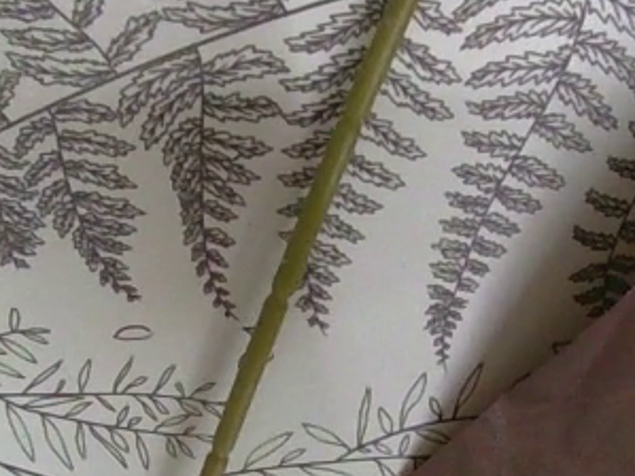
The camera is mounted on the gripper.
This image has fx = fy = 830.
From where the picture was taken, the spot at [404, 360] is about 5 inches away.
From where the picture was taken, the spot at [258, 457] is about 5 inches away.
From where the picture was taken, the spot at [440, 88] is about 4 inches away.
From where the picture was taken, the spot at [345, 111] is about 4 inches away.
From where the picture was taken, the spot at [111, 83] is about 4 inches away.
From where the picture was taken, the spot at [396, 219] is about 4 inches away.
